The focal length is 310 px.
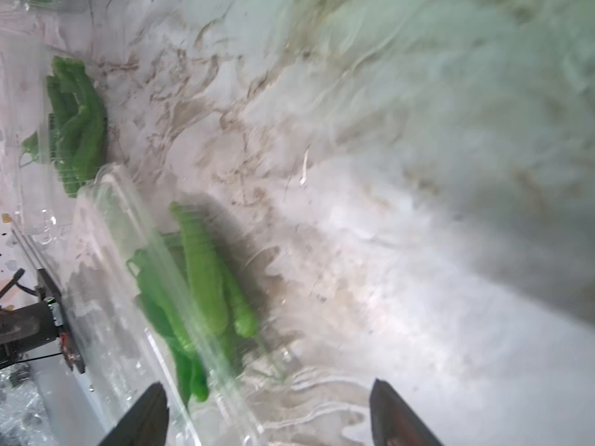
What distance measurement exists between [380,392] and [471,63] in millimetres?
109

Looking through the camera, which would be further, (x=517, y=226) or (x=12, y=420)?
(x=12, y=420)

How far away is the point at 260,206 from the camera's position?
0.611 ft

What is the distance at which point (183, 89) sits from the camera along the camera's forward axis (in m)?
0.212

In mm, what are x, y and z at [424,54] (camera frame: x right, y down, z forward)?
(48, -61, 125)

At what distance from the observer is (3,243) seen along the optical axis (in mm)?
624

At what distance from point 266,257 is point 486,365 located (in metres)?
0.115

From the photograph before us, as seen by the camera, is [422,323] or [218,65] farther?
[218,65]

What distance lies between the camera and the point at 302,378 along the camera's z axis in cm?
18.7

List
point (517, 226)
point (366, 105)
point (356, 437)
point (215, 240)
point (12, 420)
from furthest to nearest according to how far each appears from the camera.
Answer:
point (12, 420), point (215, 240), point (356, 437), point (366, 105), point (517, 226)

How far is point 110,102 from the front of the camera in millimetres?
277

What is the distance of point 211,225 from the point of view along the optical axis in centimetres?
21.6

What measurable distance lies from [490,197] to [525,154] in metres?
0.017

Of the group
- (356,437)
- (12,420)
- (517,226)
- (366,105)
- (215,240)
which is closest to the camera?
(517,226)

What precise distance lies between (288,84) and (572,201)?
12.4 cm

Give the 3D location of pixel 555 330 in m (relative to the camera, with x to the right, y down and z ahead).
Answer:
(0.088, 0.034, 0.115)

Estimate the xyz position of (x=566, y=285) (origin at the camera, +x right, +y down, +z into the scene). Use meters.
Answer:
(0.089, 0.019, 0.112)

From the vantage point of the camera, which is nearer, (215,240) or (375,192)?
(375,192)

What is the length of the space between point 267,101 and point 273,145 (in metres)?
0.023

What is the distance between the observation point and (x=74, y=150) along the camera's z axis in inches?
10.87

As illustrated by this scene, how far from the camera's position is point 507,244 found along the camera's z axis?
0.392 ft

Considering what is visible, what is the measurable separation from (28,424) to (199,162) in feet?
2.760

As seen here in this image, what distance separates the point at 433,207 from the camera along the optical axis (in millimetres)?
132
